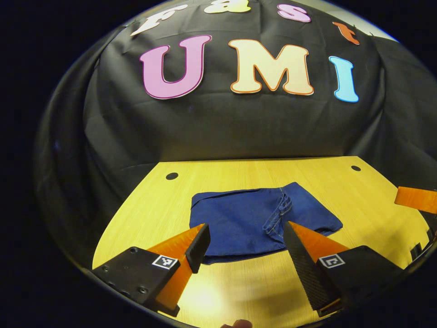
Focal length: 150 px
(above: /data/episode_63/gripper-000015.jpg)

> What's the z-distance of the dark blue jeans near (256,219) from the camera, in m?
0.327 m
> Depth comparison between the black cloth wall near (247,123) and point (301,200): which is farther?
the black cloth wall near (247,123)
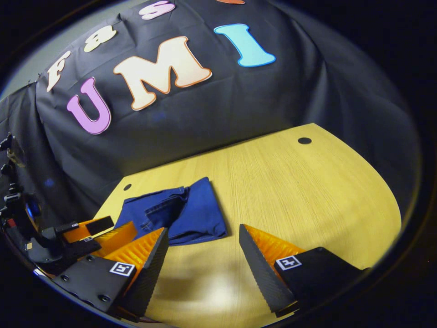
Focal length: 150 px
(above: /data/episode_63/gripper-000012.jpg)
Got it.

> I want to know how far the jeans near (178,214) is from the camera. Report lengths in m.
0.349 m
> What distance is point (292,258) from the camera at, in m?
0.071 m
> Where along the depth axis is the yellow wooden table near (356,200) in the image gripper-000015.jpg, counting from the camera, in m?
0.300 m
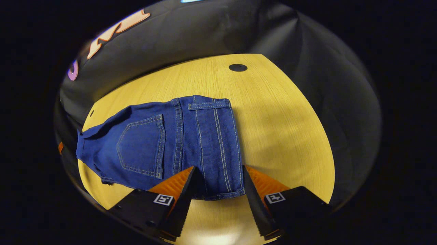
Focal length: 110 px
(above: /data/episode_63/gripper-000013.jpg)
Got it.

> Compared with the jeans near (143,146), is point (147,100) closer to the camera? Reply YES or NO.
NO
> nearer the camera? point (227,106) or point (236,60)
point (227,106)
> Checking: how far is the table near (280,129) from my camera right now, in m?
0.145 m
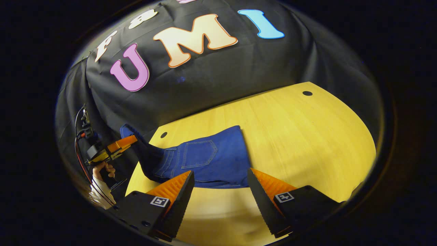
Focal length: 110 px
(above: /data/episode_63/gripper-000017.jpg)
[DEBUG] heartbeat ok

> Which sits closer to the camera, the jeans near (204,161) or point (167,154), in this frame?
the jeans near (204,161)
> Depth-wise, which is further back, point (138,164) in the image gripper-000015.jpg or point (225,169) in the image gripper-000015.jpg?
point (138,164) in the image gripper-000015.jpg
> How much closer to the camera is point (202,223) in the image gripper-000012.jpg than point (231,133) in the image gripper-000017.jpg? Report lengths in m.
0.070 m
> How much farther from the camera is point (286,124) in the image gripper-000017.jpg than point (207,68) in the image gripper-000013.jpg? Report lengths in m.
0.103 m
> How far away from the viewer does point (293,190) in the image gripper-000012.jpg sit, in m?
0.331 m
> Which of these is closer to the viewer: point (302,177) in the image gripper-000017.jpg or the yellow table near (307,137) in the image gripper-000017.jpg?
point (302,177) in the image gripper-000017.jpg
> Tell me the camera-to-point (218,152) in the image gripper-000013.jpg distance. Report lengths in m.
0.122 m
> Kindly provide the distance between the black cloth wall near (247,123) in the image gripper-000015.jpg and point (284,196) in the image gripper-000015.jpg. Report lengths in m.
0.340 m
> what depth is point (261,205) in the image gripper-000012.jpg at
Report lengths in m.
0.334 m
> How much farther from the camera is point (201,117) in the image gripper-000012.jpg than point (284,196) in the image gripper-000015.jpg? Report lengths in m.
0.213 m
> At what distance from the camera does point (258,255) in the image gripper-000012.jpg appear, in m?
0.089 m
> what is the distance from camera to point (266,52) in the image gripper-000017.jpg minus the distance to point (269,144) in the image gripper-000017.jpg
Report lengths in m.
0.088 m
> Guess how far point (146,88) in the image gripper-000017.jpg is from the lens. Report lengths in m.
0.515 m
